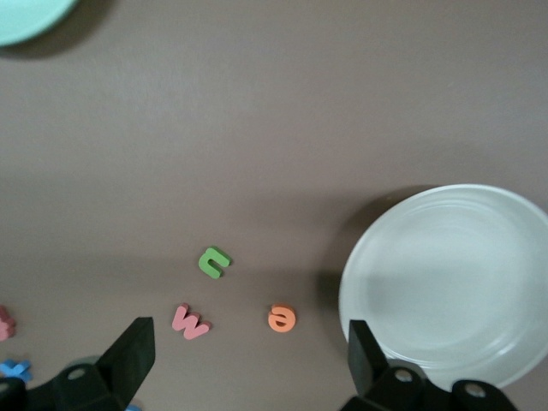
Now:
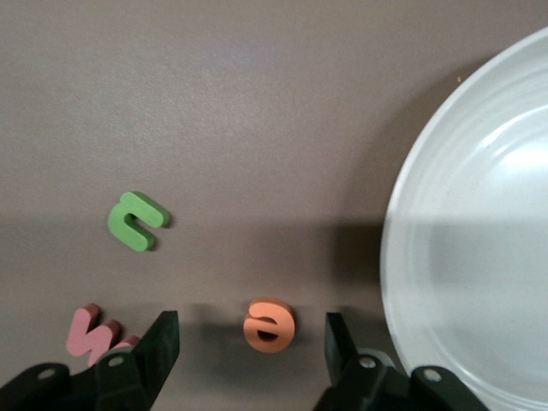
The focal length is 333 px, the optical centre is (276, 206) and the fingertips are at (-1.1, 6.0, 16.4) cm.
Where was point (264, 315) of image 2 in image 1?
[279, 313]
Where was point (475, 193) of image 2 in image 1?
[390, 259]
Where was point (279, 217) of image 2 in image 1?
[289, 265]
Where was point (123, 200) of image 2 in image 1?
[207, 252]
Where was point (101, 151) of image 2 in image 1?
[195, 225]
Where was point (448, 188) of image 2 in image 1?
[376, 257]
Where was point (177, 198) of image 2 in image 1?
[236, 251]
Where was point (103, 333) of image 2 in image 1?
[192, 319]
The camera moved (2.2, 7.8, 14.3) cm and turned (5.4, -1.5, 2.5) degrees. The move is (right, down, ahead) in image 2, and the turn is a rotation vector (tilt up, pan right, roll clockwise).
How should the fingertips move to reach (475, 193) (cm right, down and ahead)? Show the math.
Same point in image 1: (390, 259)
Lens distortion: small
Corrected for the turn = (390, 259) rotated by (-5.4, 1.5, -2.5) degrees = (405, 287)
Shift in y = 287 - 193 = 94 px
Pixels from centre = 287 - 206 = 81 px
Depth = (focal length × move down - pixels from centre × move ahead) / shift = (333 × 7.8 - 81 × 14.3) / 94 = (2597.4 - 1158.3) / 94 = 1439.1 / 94 = 15.3 cm
Right of the camera ≈ 9.3 cm
Down from the camera ≈ -0.6 cm
From the fingertips = (right, down, depth) - fingertips = (9.3, -0.6, 15.3) - (-1.1, 6.0, 16.4) = (10.4, -6.6, -1.1) cm
Is that point where the fingertips would close? no
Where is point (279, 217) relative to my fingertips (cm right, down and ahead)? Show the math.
Same point in image 1: (289, 265)
Lens distortion: small
Corrected for the turn = (289, 265) rotated by (-5.4, 1.5, -2.5) degrees = (301, 297)
Shift in y = 297 - 217 = 80 px
Pixels from centre = 297 - 206 = 91 px
Depth = (focal length × move down - pixels from centre × move ahead) / shift = (333 × 7.8 - 91 × 14.3) / 80 = (2597.4 - 1301.3) / 80 = 1296.1 / 80 = 16.2 cm
Right of the camera = (x - centre x) × depth / focal length = (279 - 276) × 16.2 / 333 = 0.1 cm
Down from the camera = (y - centre y) × depth / focal length = (217 - 206) × 16.2 / 333 = 0.5 cm
From the fingertips = (right, down, depth) - fingertips = (0.1, 0.5, 16.2) - (-1.1, 6.0, 16.4) = (1.2, -5.5, -0.2) cm
Is that point where the fingertips would close? no
